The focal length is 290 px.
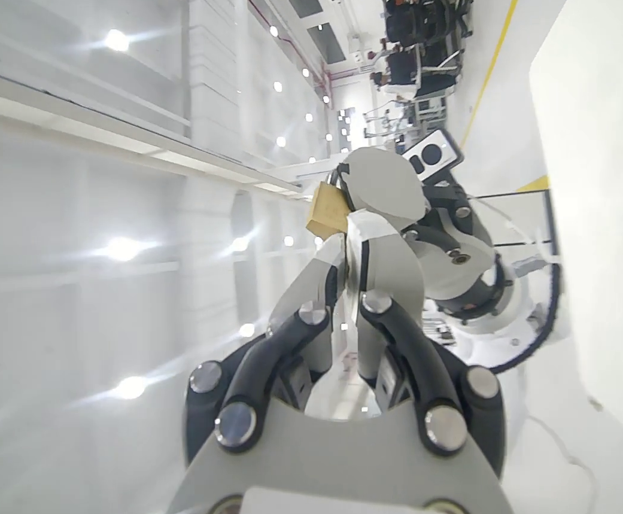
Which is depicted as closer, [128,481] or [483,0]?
[483,0]

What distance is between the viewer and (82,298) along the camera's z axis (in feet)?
9.07

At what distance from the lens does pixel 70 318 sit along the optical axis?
8.811 feet

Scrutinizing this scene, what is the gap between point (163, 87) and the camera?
141.26 inches

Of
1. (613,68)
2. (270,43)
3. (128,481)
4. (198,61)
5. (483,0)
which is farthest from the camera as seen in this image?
(270,43)

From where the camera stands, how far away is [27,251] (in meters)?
2.41

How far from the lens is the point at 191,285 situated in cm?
379.0

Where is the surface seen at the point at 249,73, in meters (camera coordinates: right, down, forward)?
(-1.030, -3.100, 4.586)

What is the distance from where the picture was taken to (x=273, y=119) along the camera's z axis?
515.3 cm

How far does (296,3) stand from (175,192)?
4738mm

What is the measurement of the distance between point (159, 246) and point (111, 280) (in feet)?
2.05

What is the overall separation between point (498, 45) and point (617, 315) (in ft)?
10.44

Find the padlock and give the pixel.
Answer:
(325, 211)

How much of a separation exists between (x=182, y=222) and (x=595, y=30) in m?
3.91

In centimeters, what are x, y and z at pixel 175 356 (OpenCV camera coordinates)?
(-161.1, 117.7, 359.6)

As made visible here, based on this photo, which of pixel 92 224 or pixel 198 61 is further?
pixel 198 61

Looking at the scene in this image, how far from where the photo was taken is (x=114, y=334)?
118.47 inches

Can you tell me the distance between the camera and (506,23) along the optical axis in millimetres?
2095
